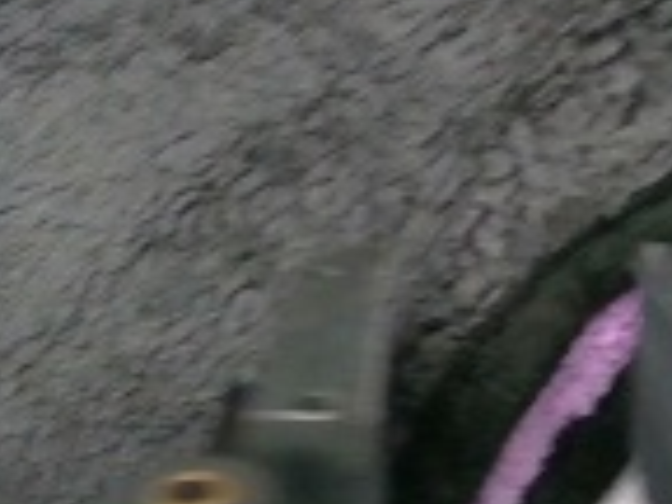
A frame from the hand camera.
* **sensor-to-point 151,72 distance (mm):** 137
* **est. distance point 375,81 to point 637,343 (mm):** 47
* **distance point 137,282 to point 49,235 (mm):** 17
* **depth reading for point 375,81 (mm):** 120
* **distance between point 151,72 and point 347,408 (mm):** 77
* **depth at point 137,282 (mm):** 114
* **point 347,408 z-depth (mm):** 73
